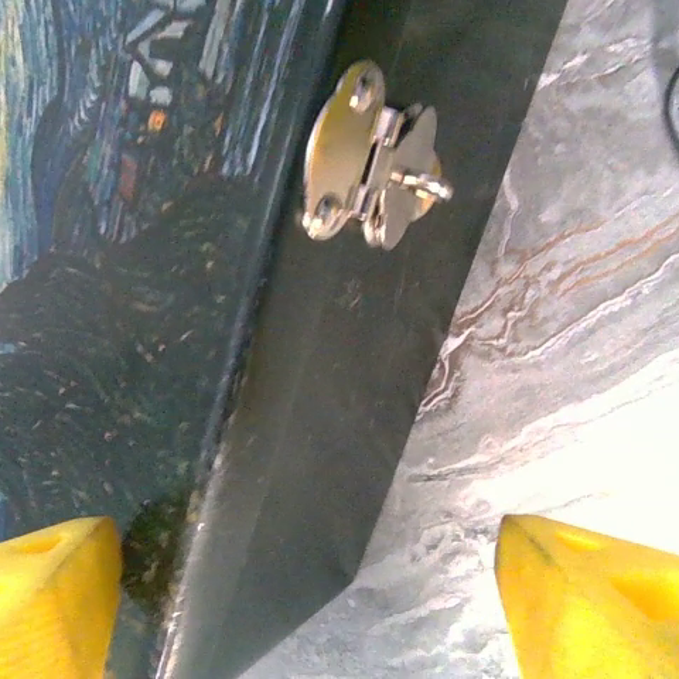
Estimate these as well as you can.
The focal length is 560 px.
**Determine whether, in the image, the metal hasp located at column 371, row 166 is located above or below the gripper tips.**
In the image, the metal hasp located at column 371, row 166 is above the gripper tips.

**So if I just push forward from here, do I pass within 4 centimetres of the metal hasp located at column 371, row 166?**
no

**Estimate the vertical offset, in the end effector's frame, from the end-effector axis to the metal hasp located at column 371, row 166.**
It's 6.0 centimetres up in the gripper's frame.

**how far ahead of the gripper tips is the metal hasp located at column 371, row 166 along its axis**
I'd say 1.2 centimetres.

